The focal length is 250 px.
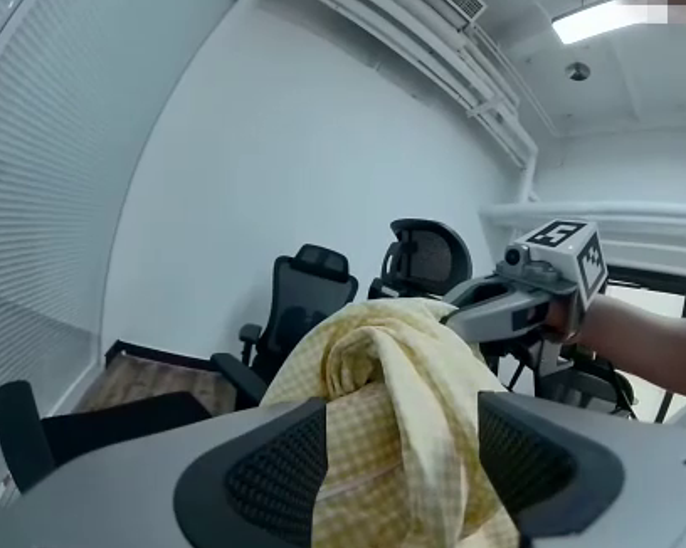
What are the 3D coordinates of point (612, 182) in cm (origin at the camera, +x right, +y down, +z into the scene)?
(234.0, -85.9, 139.4)

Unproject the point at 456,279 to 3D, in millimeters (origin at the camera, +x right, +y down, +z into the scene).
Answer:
(251, 13, 528)

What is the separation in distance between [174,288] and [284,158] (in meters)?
1.106

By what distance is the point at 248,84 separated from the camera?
4.976ft

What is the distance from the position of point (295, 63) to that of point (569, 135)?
284.5 centimetres

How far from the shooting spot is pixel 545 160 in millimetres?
2108

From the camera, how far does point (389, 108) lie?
75.46 inches

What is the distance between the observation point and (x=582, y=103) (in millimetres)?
1562

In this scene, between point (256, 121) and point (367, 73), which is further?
point (367, 73)

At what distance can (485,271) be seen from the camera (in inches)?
100.99

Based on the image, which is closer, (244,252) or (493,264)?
(244,252)

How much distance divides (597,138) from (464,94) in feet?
5.004

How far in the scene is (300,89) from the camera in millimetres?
1656

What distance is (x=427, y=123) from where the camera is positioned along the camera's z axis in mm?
2058

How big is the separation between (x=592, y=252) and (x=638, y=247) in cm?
242.8

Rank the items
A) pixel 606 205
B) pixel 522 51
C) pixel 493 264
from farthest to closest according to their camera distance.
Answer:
pixel 493 264 → pixel 522 51 → pixel 606 205

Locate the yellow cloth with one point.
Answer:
[397,419]

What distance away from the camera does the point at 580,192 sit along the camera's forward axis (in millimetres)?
1677
